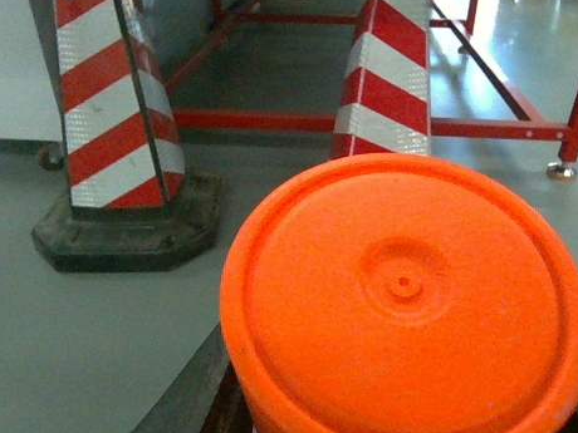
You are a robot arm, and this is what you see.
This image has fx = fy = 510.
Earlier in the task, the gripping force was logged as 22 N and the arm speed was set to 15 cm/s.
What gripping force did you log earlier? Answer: 22 N
How far is point column 372, row 352 from where the picture was taken? Reply in plain English. Answer: About 62 millimeters from the camera.
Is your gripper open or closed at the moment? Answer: I can't tell, because no gripper fingers can be clearly made out in this view.
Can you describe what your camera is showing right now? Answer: A large round orange object fills the lower right of the view, with two red-and-white striped posts, red metal framing and a smooth grey-green floor behind it.
